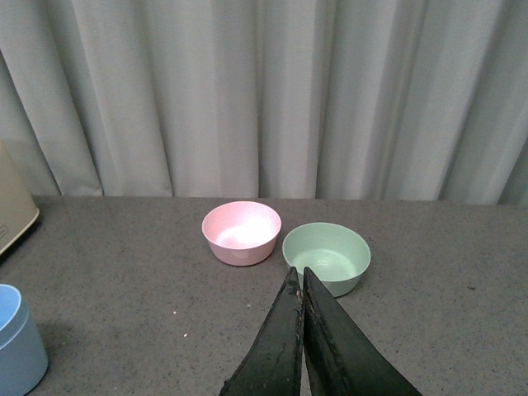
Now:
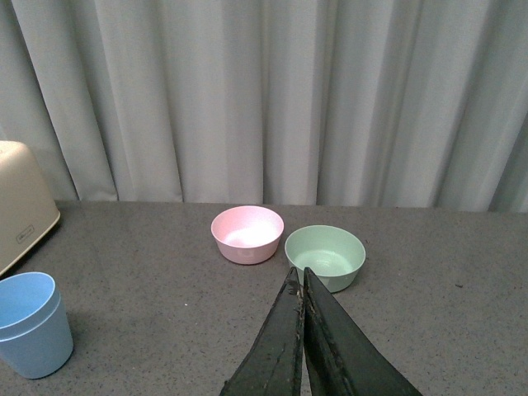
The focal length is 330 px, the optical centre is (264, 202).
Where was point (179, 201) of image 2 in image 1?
[169, 196]
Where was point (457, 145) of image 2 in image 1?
[466, 134]
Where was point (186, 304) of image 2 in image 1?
[174, 312]
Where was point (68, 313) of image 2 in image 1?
[43, 324]
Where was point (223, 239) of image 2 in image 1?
[216, 239]
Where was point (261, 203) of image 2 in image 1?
[256, 197]
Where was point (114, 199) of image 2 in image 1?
[98, 193]
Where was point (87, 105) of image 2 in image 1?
[64, 92]
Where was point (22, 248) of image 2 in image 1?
out of view
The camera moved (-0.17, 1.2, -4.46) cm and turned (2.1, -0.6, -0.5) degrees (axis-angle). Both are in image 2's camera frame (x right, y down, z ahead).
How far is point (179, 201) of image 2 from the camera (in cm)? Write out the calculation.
In image 1: (169, 196)
Lens distortion: small
With the camera's turn undone = (169, 196) rotated by (-2.1, 0.6, 0.5) degrees = (173, 207)
Shift in x = 173 − 179 = -6 px, too small to triangulate
Estimated depth ≈ 70.8 cm
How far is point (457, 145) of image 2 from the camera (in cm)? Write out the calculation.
In image 1: (466, 134)
Lens distortion: small
With the camera's turn undone = (466, 134) rotated by (-2.1, 0.6, 0.5) degrees = (470, 148)
Shift in x = 470 − 457 = 13 px
Pixels from centre = 470 − 264 = 206 px
Depth = (focal length × move right − pixels from centre × move ahead) ÷ shift = (330 × (-0.17) − 206 × (-4.46)) ÷ 13 = (-56.1 − (-918.76)) ÷ 13 = 862.66 ÷ 13 = 66.4 cm
